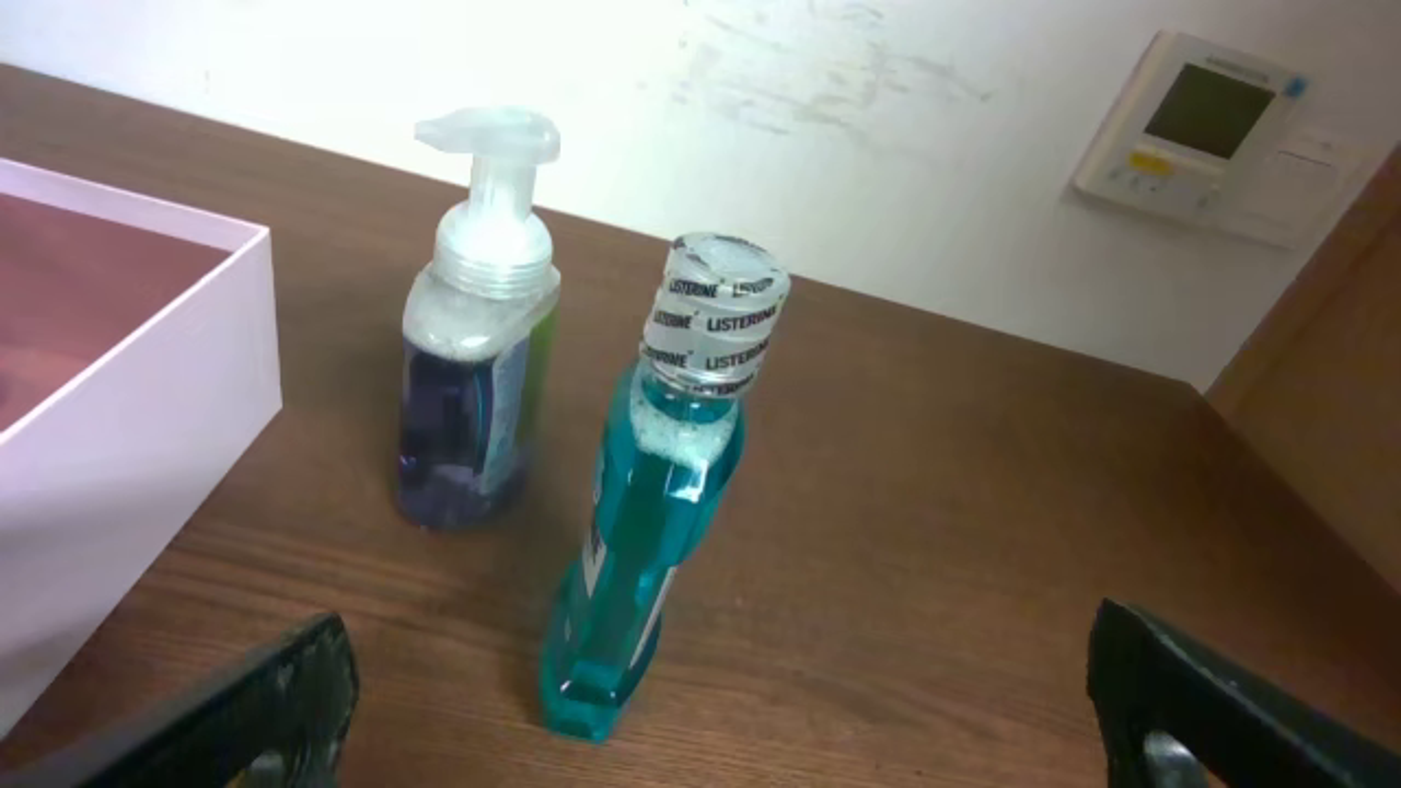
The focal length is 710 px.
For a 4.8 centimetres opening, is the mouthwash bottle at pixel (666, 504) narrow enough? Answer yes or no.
yes
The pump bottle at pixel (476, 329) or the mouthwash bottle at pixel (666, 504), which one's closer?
the mouthwash bottle
